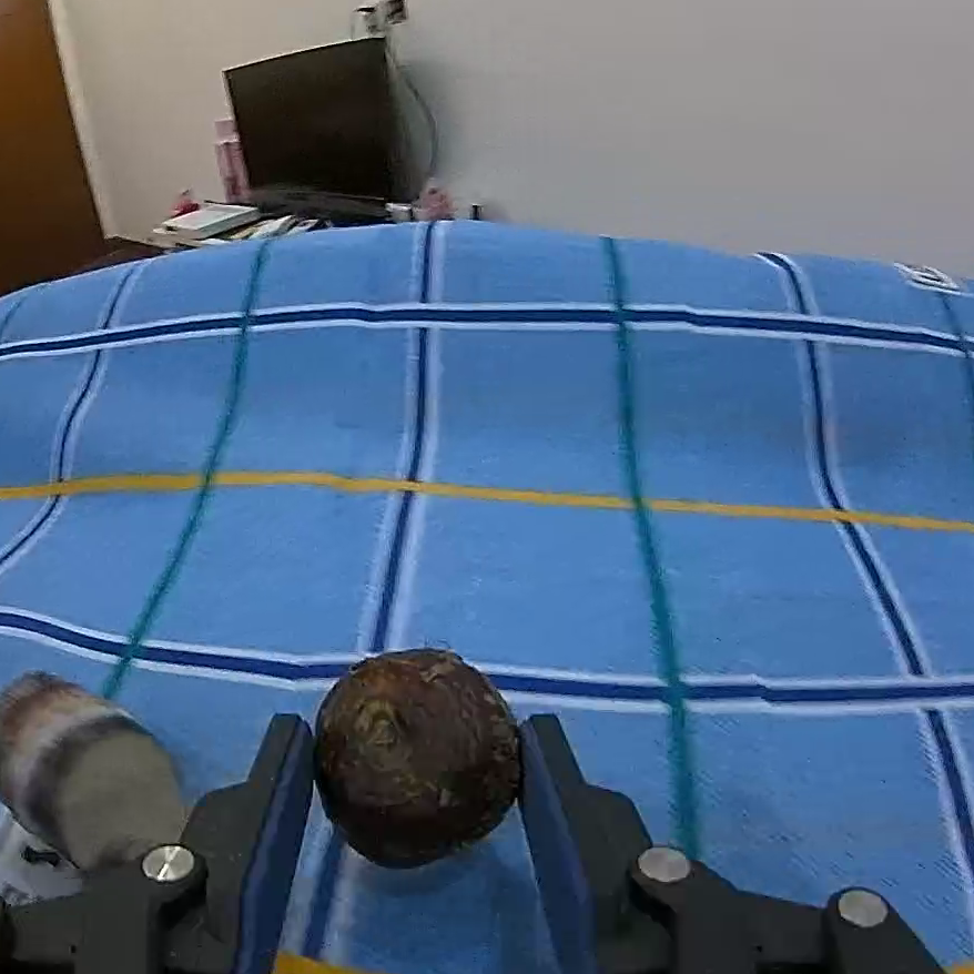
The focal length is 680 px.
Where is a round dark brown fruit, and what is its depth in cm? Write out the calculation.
Pixel: (416, 738)
Edges: (380, 654), (450, 851)
Apparent span = √((450 - 380)² + (851 - 654)²) = 209 px
Real span ≈ 3.8 cm
Depth = focal length · real span / apparent span = 680 · 3.8 / 209 = 12.4 cm
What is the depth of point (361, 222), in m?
1.592
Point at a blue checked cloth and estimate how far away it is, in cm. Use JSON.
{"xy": [898, 718], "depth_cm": 14.1}
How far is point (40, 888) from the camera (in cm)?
13.6
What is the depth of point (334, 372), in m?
0.262
